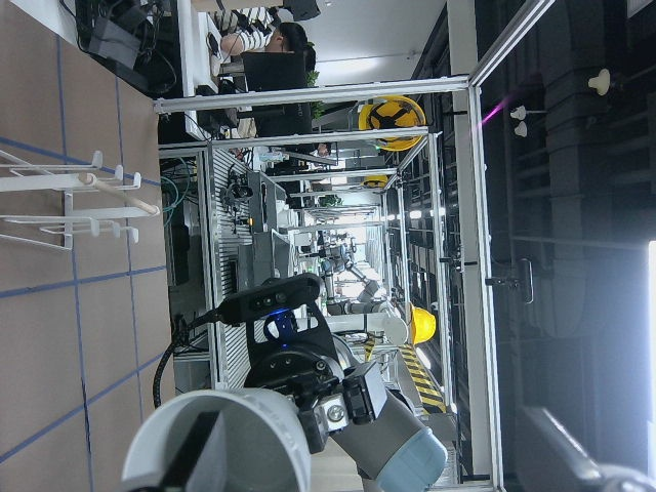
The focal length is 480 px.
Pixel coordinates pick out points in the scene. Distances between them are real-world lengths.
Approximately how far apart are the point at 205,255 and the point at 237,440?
186.3 centimetres

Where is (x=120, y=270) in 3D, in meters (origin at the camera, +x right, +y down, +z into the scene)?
(-0.488, 0.051, 1.102)

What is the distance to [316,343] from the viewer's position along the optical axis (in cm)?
38.2

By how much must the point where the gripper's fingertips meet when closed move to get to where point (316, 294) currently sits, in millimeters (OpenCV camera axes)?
(-24, -19, 227)

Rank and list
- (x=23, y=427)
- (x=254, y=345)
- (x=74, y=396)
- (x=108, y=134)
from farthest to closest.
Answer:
(x=108, y=134), (x=74, y=396), (x=23, y=427), (x=254, y=345)

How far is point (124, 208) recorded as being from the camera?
85.4 centimetres

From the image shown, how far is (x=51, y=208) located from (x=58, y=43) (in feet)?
1.078

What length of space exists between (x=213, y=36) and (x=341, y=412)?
2.535 metres

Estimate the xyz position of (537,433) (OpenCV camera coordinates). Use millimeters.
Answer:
(56, 50, 129)

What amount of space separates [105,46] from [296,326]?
1037mm

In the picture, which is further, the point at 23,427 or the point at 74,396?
the point at 74,396

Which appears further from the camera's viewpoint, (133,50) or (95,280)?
(133,50)

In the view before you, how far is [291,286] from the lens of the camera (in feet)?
1.274

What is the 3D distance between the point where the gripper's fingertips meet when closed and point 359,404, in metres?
0.118

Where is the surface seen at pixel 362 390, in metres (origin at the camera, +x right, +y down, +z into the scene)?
(0.018, 0.082, 0.275)

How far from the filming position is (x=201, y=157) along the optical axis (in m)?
2.021

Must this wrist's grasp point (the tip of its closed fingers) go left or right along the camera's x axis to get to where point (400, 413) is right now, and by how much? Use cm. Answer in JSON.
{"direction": "right", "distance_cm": 5.7}

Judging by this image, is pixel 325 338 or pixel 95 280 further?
pixel 95 280

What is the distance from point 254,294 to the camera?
1.273ft

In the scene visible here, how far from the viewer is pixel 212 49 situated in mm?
2414

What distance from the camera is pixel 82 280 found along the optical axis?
0.941 meters

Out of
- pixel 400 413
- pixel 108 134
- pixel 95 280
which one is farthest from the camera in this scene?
pixel 108 134

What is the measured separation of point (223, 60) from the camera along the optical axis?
8.431 feet

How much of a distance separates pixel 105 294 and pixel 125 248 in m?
0.148

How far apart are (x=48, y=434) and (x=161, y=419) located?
2.461ft

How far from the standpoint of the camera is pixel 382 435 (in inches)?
18.16

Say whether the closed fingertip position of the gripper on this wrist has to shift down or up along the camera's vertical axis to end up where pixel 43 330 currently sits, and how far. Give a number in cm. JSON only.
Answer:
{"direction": "down", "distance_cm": 8.3}
